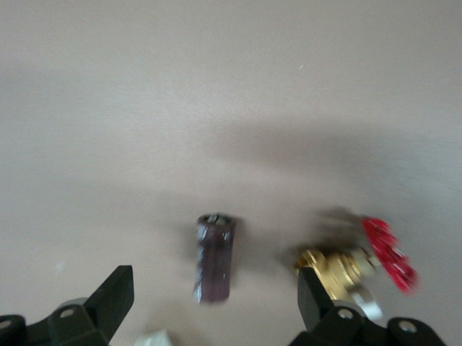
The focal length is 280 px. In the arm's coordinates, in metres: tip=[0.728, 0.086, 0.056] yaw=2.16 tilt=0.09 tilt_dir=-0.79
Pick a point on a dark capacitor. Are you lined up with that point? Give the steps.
Dark capacitor: at (215, 258)
Spot straight below the gripper: (224, 255)
Offset right in the image ≈ -0.006 m
Offset up in the image ≈ -0.002 m
Image right, in the arm's axes = (cos(yaw), sin(yaw)) = (cos(2.16), sin(2.16)) = (-0.556, 0.831)
Image up, in the arm's axes = (-sin(yaw), cos(yaw)) = (-0.831, -0.556)
Move = offset right · image right + offset up · image up = -0.006 · (-0.556, 0.831) + (-0.002) · (-0.831, -0.556) = (0.005, -0.004) m
Goal = tip + move = (0.728, 0.086) + (0.005, -0.004) = (0.733, 0.082) m
Length of the move = √(0.005² + (-0.004)²) = 0.006 m
Lined up (within 0.02 m)? 0.006 < 0.02, so yes
